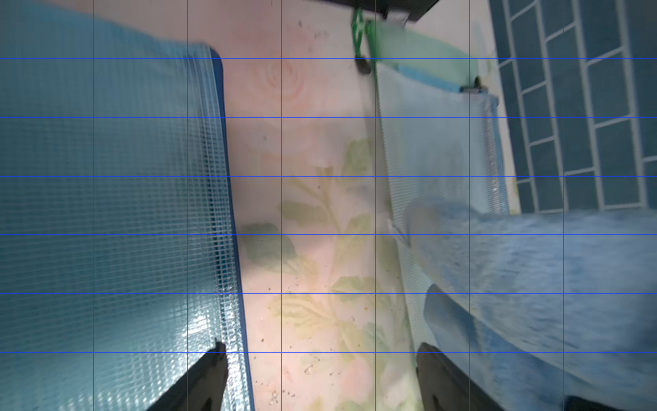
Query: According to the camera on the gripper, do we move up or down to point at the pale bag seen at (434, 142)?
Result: Up.
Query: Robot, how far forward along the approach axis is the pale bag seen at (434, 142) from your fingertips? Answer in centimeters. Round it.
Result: 22 cm.
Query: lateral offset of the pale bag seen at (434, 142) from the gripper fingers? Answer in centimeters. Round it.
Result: Right 13 cm.
